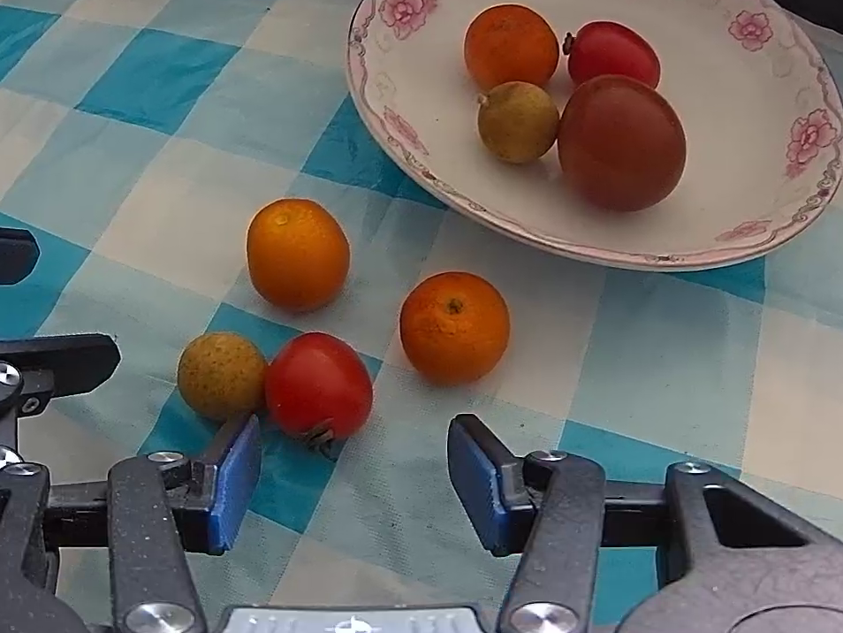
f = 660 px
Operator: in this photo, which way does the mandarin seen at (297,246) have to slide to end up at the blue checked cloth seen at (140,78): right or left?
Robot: left
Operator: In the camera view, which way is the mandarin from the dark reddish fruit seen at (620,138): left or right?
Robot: left
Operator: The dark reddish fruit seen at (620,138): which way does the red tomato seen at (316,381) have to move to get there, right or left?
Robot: right
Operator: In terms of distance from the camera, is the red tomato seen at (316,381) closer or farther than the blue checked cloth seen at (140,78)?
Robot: closer
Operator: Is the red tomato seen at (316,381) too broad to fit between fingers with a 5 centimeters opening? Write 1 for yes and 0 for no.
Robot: 0
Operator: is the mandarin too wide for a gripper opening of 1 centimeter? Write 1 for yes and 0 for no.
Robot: 1
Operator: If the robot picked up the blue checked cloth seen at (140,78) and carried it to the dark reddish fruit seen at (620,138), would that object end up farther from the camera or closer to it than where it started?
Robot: closer
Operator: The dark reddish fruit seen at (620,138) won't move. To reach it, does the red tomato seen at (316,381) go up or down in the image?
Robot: up
